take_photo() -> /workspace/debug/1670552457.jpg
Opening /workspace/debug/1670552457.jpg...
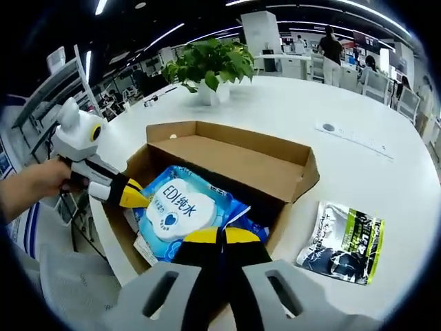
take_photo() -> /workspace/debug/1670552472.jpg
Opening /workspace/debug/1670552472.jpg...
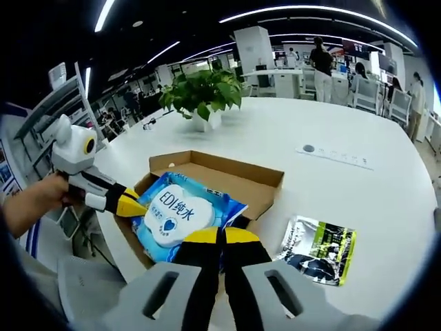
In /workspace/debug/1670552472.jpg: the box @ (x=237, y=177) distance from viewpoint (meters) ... 0.365
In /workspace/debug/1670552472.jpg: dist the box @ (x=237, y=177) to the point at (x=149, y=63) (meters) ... 6.859
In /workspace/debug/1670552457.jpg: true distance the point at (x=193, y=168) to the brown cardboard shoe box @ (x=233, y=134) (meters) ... 0.152
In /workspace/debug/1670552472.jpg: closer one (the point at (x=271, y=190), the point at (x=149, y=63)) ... point at (x=271, y=190)
